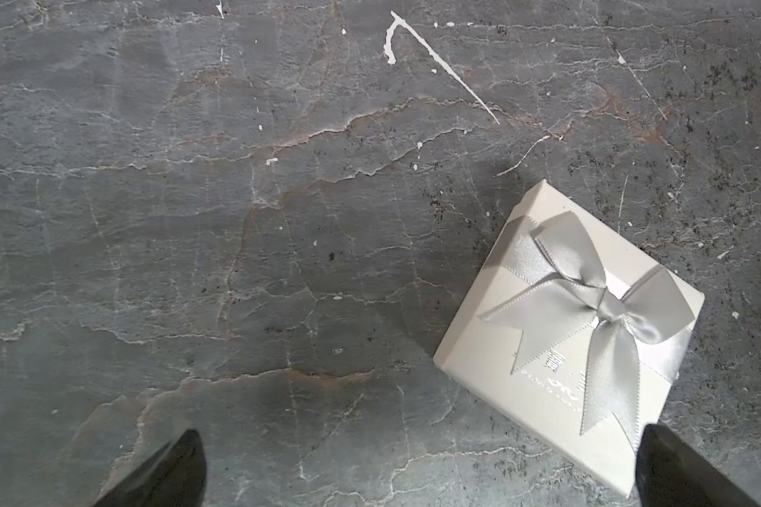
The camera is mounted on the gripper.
Q: In normalised coordinates running from -1 at the left edge to +1 at the right edge, is the grey bow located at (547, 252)'s horizontal coordinate positive or negative?
A. negative
B. positive
A: B
Q: Viewing the camera frame correctly, on which side of the gripper is the grey bow, right or left?
A. right
B. left
A: A
Q: To tow the box located at (538, 394) further from the centre of the photo, which side of it should the rope be tied to, right or left?
A. right
B. left
A: A
